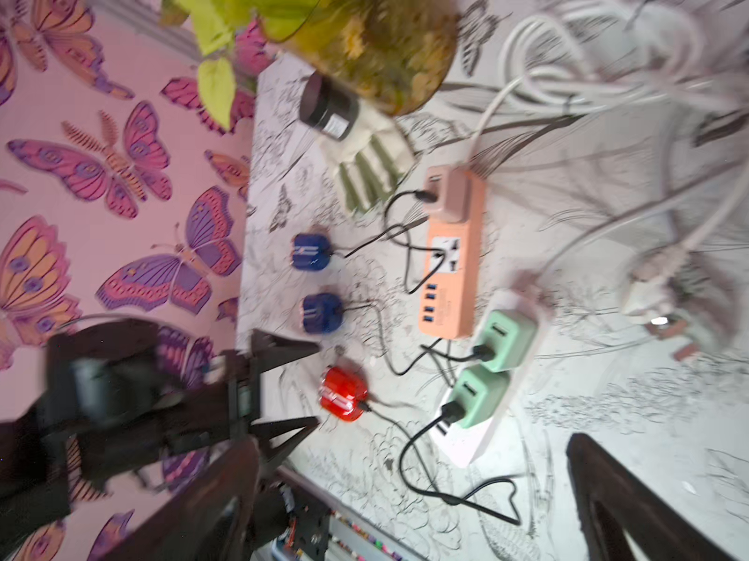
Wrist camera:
### pointing at the small charging plug seen at (x=445, y=178): required horizontal and vertical move
A) right 27 millimeters / up 36 millimeters
B) left 27 millimeters / down 36 millimeters
C) left 27 millimeters / up 36 millimeters
D) right 27 millimeters / down 36 millimeters
A)

### What's the range from the camera to the small charging plug seen at (x=445, y=178)?
A) 170 millimeters
B) 273 millimeters
B)

